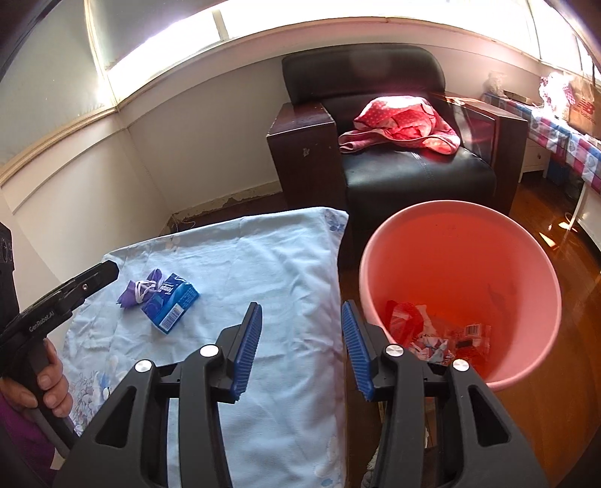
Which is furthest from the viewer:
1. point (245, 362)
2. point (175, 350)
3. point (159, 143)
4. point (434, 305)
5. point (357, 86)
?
point (159, 143)

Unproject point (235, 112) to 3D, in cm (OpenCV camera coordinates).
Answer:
(-35.4, -72.8, 106.2)

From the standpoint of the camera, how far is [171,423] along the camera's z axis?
0.156m

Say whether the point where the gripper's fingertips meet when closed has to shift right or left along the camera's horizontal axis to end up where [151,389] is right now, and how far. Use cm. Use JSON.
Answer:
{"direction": "left", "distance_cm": 4.8}

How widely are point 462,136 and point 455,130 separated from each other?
0.190 ft

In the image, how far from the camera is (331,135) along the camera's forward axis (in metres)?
0.532

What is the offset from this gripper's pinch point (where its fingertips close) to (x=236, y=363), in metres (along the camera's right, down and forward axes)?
(-0.024, 0.004, -0.057)

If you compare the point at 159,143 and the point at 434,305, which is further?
the point at 159,143

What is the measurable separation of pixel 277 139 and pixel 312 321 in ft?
1.563

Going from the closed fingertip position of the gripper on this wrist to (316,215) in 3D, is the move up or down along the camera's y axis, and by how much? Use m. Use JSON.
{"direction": "up", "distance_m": 0.083}

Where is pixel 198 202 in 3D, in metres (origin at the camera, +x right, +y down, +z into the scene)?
(-0.696, -0.310, 1.445)

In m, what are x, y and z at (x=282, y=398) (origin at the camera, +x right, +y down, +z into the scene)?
(-0.016, 0.129, 0.168)

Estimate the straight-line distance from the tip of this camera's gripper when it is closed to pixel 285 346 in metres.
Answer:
0.100

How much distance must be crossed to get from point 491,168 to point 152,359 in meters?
0.988

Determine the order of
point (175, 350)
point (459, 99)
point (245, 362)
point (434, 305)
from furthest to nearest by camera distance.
point (459, 99) > point (434, 305) > point (175, 350) > point (245, 362)

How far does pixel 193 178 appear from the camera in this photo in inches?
51.75

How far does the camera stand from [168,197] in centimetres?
137.3

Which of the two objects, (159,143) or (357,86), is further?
(159,143)

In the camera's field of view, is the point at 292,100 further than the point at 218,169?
No

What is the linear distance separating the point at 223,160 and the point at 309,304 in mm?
1266

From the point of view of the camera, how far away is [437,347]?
23.0 centimetres

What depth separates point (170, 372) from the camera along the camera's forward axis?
0.066 metres

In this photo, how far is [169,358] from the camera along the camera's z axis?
0.218 metres

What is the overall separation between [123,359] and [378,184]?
0.703 m

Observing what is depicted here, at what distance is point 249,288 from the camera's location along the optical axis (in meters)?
0.275

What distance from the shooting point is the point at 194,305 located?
10.73 inches

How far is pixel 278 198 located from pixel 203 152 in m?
0.545
